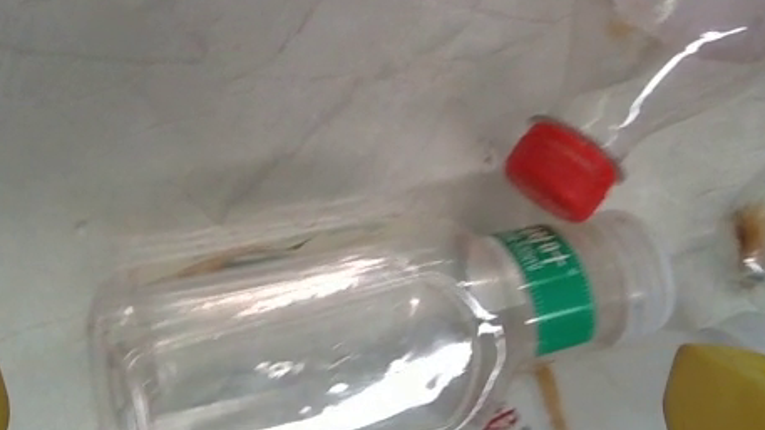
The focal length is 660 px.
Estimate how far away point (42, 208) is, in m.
0.201
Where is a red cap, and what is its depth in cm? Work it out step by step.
Pixel: (564, 171)
Edges: (520, 138), (602, 200)
Apparent span = √((602 - 520)² + (200 - 138)²) = 103 px
Physical span ≈ 2.9 cm
Depth = focal length · physical span / apparent span = 660 · 2.9 / 103 = 18.6 cm
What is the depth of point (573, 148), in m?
0.186
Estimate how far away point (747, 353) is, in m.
0.085
